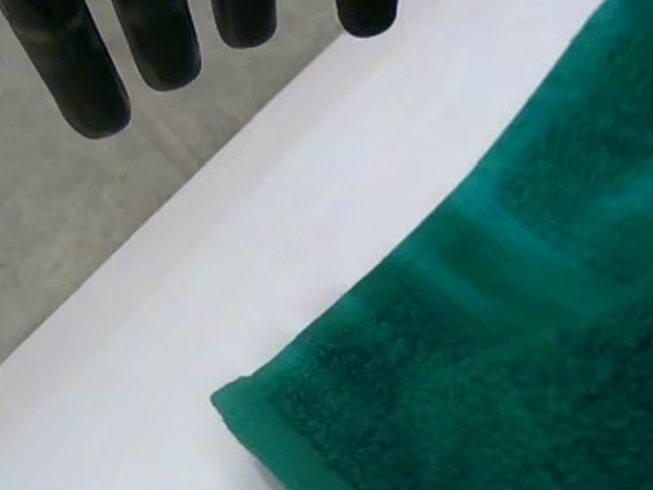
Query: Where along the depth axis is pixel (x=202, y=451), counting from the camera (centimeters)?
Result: About 25.5 cm
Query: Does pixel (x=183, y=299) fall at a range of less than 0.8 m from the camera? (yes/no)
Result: Yes
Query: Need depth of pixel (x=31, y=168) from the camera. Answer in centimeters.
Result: About 56.6 cm
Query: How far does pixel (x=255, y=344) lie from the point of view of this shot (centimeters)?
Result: About 28.7 cm
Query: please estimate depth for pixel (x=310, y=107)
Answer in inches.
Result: About 20.8 in
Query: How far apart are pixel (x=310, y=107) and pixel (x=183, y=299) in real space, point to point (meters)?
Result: About 0.198 m
